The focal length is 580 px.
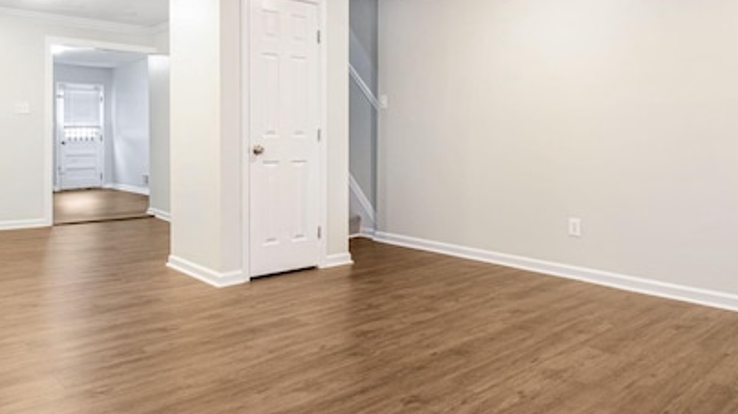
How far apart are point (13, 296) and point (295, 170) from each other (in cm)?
211

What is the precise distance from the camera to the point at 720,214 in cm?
366

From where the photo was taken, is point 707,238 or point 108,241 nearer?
point 707,238

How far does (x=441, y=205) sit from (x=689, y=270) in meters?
2.11

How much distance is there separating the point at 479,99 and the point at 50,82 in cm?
510

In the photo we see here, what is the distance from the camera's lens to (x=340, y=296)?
3.86m

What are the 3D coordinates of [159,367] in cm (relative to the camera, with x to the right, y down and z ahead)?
(-96, 73, 265)

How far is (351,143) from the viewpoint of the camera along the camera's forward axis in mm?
6152

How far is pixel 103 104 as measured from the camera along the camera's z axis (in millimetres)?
11652

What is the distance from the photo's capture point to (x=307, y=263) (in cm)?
465

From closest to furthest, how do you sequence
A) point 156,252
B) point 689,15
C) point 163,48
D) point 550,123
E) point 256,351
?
point 256,351
point 689,15
point 550,123
point 156,252
point 163,48

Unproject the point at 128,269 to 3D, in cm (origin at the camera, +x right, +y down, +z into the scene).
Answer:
(-195, 50, 467)

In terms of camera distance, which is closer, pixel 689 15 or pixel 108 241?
pixel 689 15

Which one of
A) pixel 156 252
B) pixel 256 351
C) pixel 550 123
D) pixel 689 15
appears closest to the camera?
pixel 256 351

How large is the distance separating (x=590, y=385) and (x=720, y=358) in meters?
0.82

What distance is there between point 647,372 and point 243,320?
2.09 meters

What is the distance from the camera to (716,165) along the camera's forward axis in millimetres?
3653

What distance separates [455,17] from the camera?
504cm

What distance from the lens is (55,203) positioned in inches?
369

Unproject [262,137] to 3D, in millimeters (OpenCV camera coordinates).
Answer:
(-801, -521, 4291)

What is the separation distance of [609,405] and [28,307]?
3.30m

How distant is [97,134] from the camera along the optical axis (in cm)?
1174

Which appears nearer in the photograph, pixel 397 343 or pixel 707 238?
pixel 397 343
